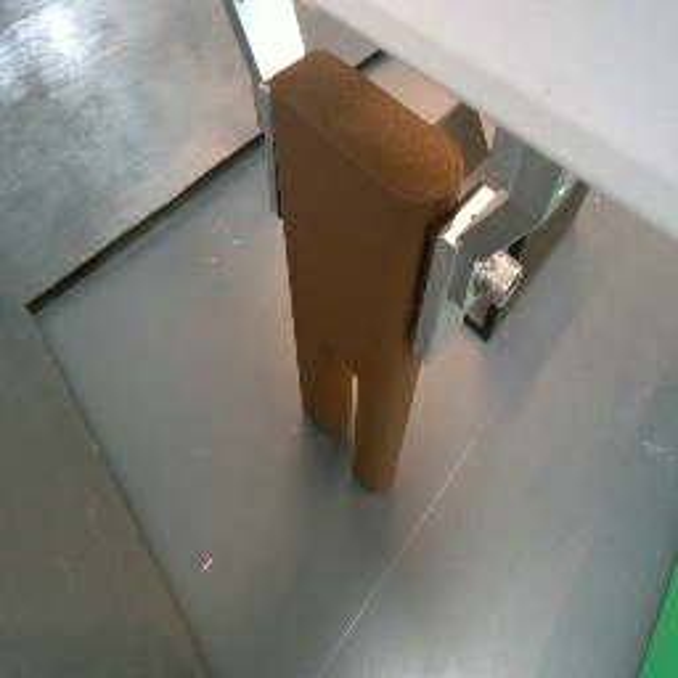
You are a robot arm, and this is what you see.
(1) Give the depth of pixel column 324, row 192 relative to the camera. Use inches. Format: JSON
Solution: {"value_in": 5.1}
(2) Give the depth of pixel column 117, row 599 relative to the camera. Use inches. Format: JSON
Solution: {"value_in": 7.0}
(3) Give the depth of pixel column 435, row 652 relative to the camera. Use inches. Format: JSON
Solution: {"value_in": 7.5}
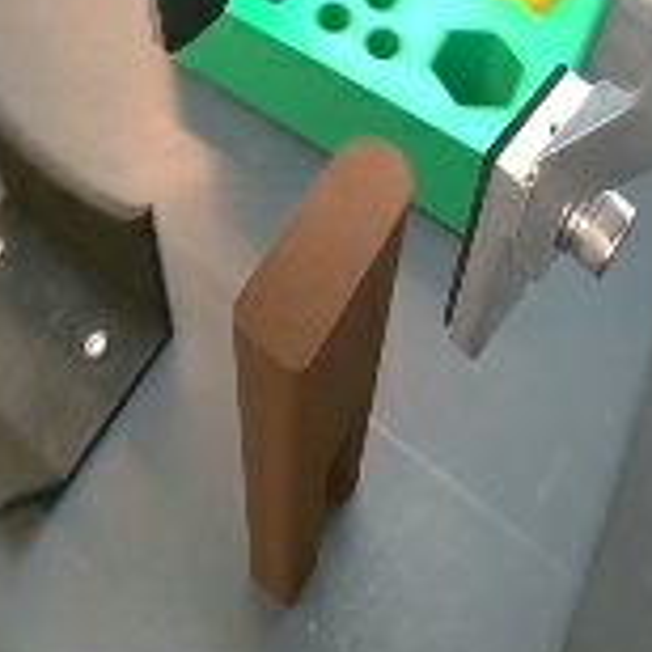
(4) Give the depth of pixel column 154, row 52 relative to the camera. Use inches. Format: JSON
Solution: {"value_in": 16.7}
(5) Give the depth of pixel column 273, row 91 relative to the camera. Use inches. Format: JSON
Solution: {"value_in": 15.3}
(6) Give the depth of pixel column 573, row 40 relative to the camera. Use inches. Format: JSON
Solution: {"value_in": 14.6}
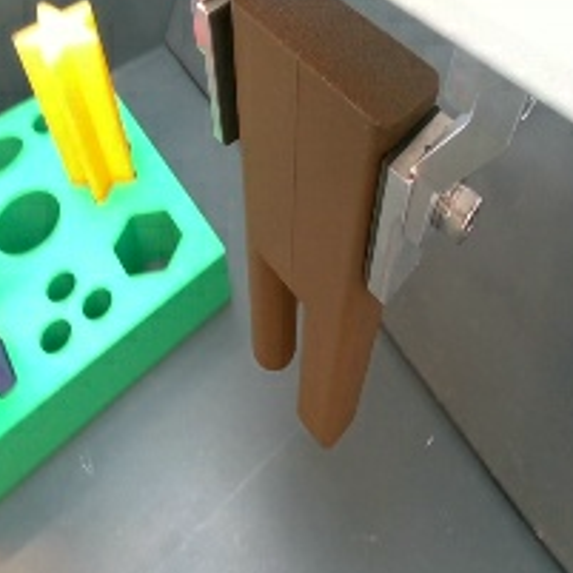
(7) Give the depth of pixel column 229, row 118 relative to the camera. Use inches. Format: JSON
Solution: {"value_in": 6.2}
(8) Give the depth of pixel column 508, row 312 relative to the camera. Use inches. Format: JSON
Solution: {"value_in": 12.1}
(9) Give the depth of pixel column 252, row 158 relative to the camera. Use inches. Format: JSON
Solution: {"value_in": 6.0}
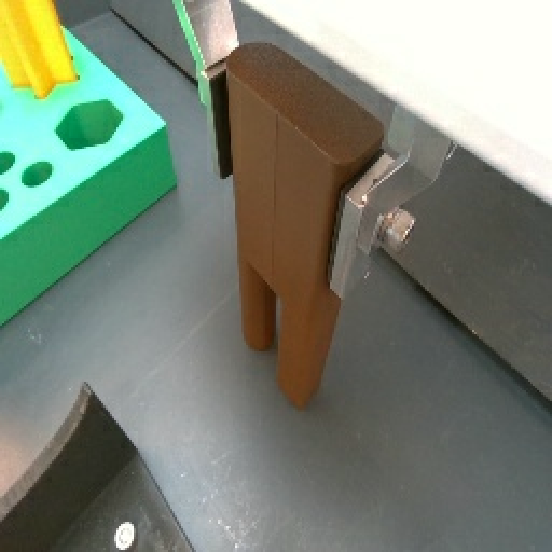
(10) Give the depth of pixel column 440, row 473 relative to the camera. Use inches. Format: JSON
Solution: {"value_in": 8.1}
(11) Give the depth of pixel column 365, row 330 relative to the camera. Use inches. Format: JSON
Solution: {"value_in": 9.8}
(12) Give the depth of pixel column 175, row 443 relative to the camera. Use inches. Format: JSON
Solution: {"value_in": 8.3}
